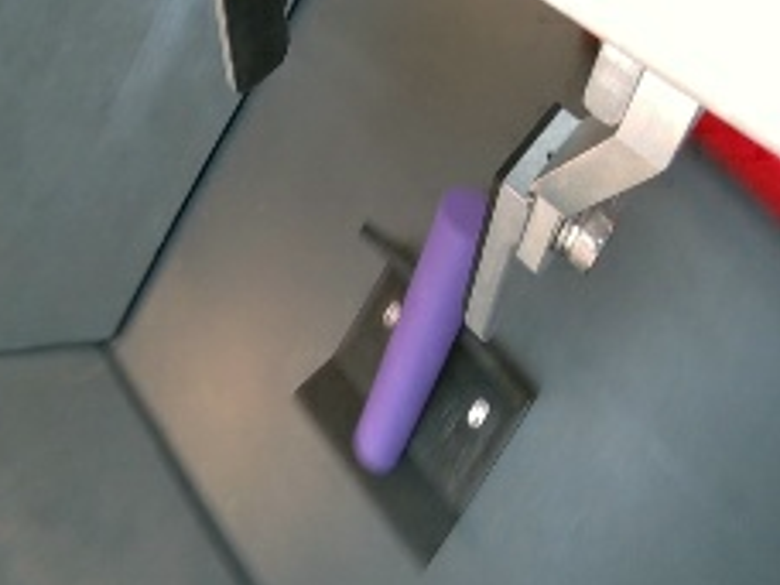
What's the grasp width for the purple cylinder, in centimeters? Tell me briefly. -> Somewhere near 2.8 cm.
